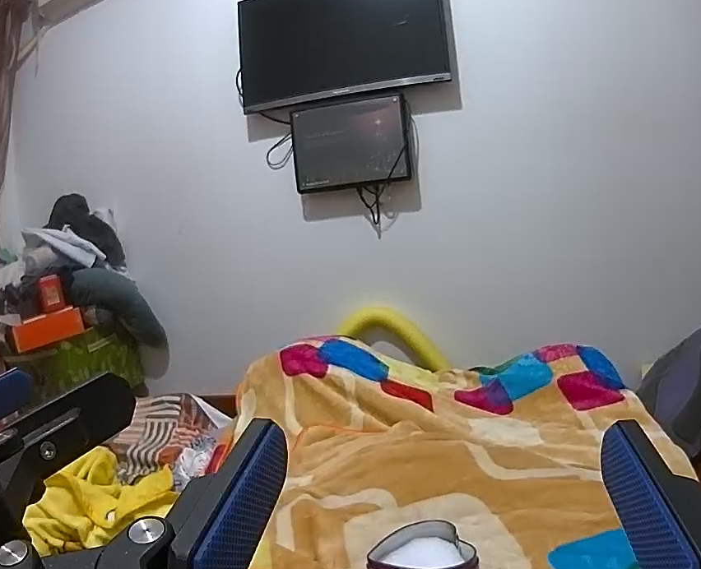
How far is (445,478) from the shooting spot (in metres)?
0.561

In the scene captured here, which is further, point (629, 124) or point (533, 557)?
point (629, 124)

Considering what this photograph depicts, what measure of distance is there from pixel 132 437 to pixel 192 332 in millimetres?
767

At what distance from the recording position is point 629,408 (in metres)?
0.780

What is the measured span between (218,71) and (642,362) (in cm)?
189.4

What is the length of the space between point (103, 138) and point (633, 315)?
7.204 ft

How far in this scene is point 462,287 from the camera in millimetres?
1698

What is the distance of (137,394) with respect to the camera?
198.0 cm

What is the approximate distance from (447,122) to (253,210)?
75.1cm

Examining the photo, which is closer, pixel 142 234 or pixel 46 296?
pixel 46 296

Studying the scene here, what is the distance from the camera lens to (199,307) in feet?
6.391

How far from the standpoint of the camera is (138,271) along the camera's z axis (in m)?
1.985

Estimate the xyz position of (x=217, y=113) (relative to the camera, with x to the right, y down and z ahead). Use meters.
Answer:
(-0.512, -0.632, 1.786)

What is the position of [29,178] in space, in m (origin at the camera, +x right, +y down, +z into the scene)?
(-1.569, -0.507, 2.059)

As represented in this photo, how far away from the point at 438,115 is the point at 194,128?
0.910 metres

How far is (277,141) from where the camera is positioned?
5.749 feet

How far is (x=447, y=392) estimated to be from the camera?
3.353 ft

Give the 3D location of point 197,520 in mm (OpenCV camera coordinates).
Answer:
(-30, 43, 84)

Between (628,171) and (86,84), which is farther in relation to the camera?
(86,84)

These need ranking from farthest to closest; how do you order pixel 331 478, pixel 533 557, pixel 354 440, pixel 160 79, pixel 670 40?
pixel 160 79, pixel 670 40, pixel 354 440, pixel 331 478, pixel 533 557

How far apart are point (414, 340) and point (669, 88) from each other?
49.63 inches

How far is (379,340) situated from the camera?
177.0cm

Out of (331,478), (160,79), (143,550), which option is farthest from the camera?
(160,79)
